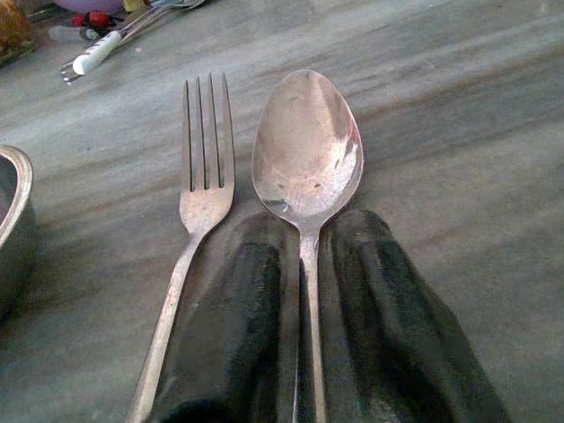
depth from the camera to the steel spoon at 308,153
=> 12.6cm
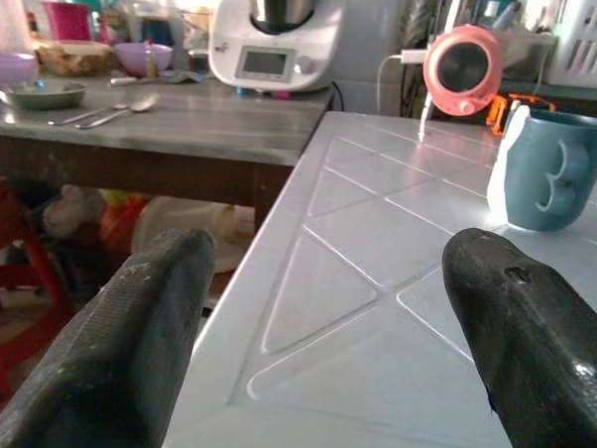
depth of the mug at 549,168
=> 29.3cm
